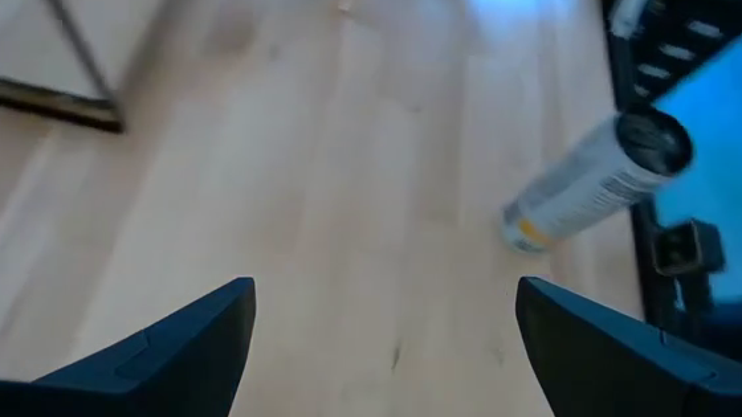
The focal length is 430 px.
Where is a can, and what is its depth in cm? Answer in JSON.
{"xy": [631, 155], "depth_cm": 26.0}
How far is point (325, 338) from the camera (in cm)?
33.9
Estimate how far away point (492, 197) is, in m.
0.417
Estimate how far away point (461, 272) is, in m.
0.380
